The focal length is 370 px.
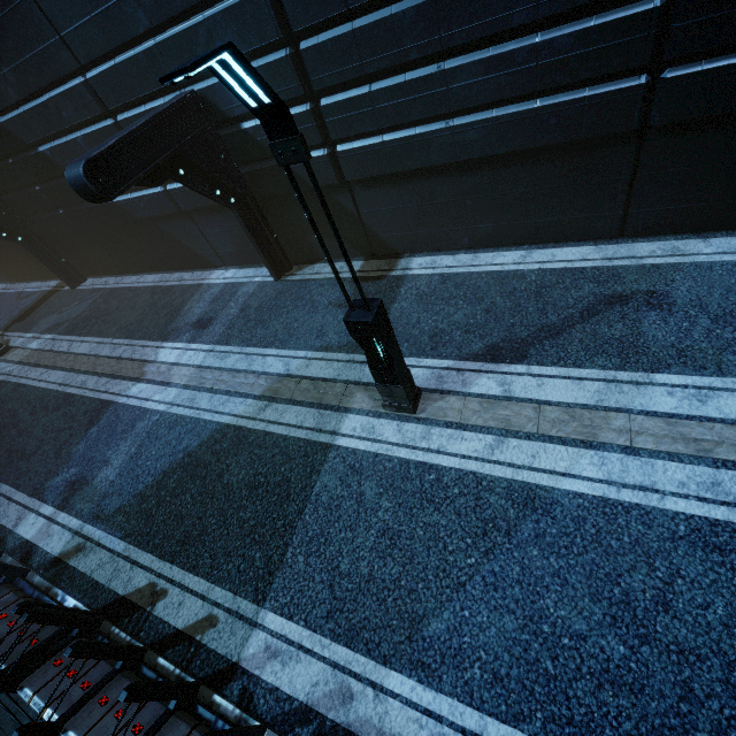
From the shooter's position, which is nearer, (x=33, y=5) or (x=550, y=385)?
(x=550, y=385)

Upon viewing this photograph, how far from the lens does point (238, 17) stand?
22.9ft

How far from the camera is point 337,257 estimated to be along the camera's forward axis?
11250 mm

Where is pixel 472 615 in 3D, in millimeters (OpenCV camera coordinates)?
(1338, 3186, 4730)

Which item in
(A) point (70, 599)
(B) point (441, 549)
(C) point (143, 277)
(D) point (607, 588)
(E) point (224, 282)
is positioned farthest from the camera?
(C) point (143, 277)

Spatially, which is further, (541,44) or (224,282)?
(224,282)

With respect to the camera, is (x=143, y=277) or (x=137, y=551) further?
(x=143, y=277)

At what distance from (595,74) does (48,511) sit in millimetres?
13792

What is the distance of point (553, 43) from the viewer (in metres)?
5.83

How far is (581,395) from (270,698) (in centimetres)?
635

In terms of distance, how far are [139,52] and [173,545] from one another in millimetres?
10435

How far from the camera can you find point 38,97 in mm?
10523

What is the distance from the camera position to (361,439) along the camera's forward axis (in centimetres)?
694

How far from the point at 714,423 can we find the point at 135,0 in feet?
42.6

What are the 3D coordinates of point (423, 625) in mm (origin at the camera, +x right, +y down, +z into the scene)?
(732, 3375, 4832)

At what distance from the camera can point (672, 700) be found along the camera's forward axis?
3770mm

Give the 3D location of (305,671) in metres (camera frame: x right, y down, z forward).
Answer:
(-0.84, 4.06, 4.93)

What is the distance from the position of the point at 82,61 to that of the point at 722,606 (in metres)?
15.7

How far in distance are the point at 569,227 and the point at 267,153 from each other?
7.34 m

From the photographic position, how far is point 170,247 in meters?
13.7

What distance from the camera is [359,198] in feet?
30.9

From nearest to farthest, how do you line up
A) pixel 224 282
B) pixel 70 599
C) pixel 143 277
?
pixel 70 599 < pixel 224 282 < pixel 143 277

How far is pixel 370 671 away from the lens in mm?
4703
